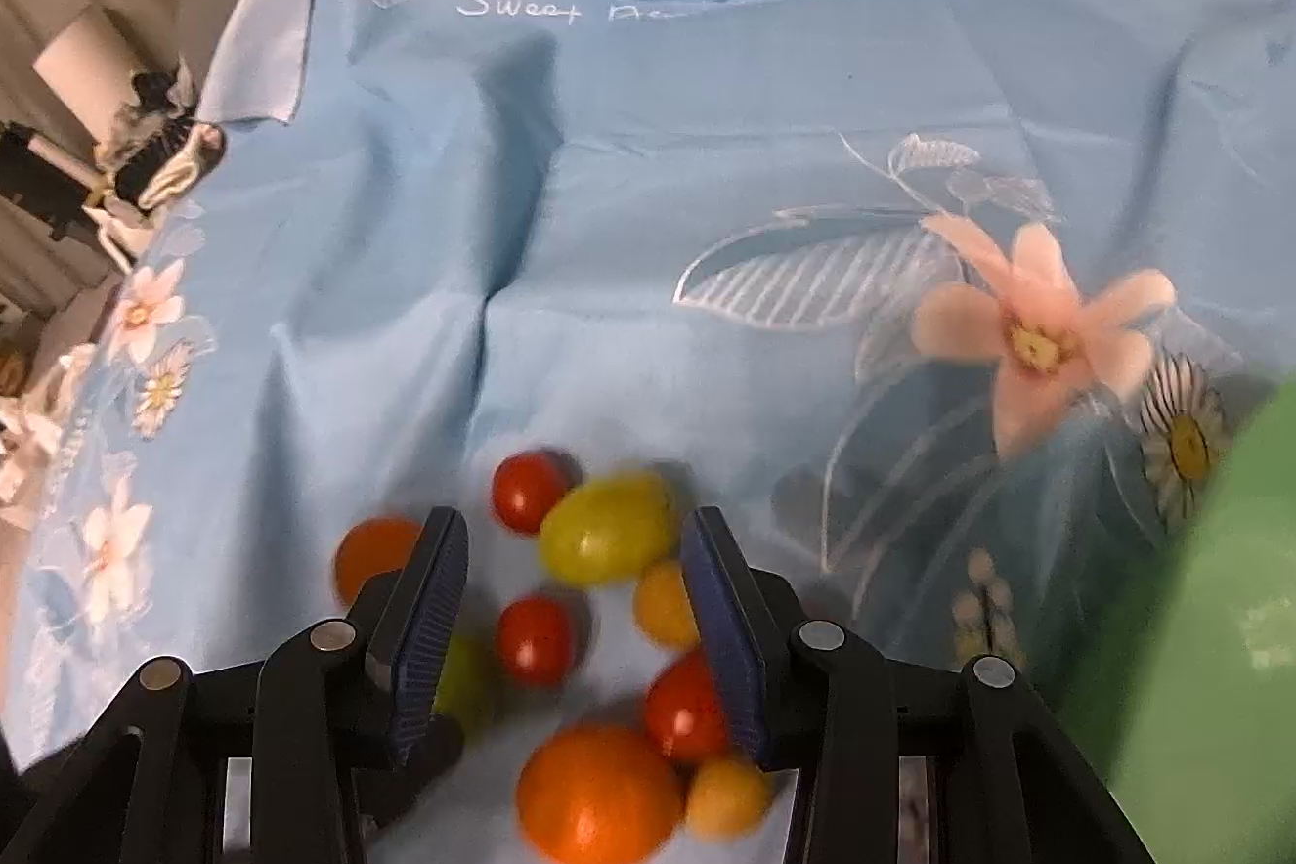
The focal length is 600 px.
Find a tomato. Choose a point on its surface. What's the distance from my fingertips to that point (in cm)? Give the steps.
Where the fingertips would meet: pixel (579, 534), depth ≈ 12.9 cm
Tomato: pixel (530, 484), depth ≈ 19.3 cm
Ahead = object depth − fingertip depth = 19.3 − 12.9 = 6.4 cm
Right of the fingertips ≈ -1.6 cm
Down from the fingertips ≈ 0.1 cm
Straight-line distance = √(ahead² + right² + down²) = √(6.4² + (-1.6)² + 0.1²) = 6.6 cm
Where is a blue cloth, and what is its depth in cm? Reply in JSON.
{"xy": [601, 180], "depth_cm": 27.7}
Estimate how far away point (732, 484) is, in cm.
18.5
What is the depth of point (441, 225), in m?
0.255
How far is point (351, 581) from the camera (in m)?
0.179
